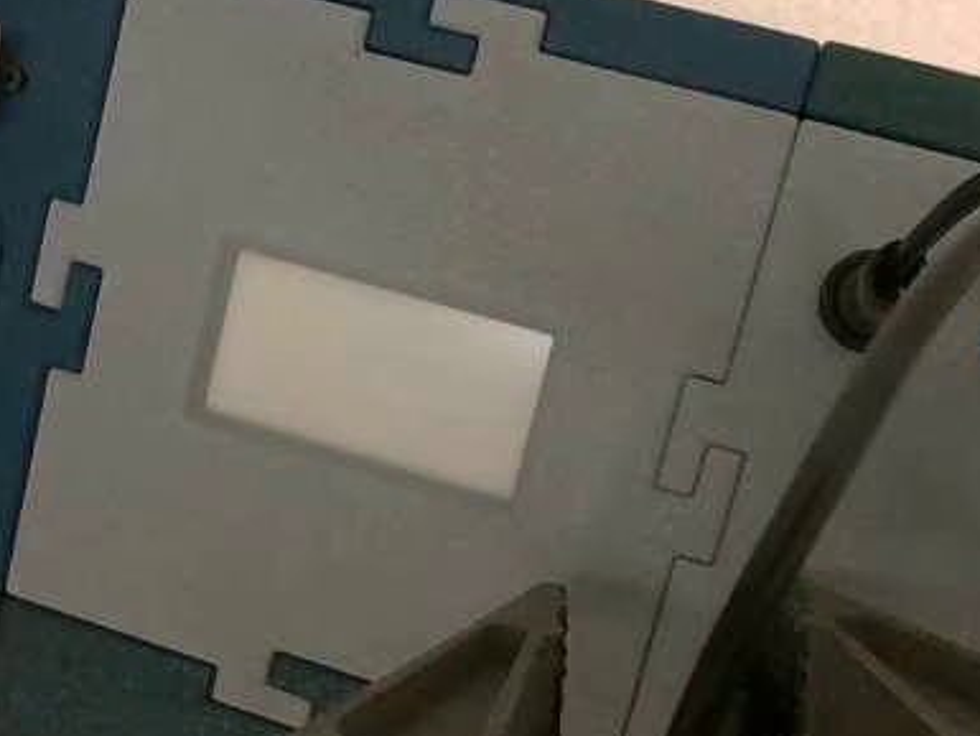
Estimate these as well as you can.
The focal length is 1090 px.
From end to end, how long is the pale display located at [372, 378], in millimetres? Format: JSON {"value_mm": 48}
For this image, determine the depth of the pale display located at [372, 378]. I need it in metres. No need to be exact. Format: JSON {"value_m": 0.15}
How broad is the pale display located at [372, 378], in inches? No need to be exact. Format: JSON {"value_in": 1}
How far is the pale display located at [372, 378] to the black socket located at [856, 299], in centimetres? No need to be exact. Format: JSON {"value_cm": 7}
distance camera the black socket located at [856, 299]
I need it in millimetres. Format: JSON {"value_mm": 140}
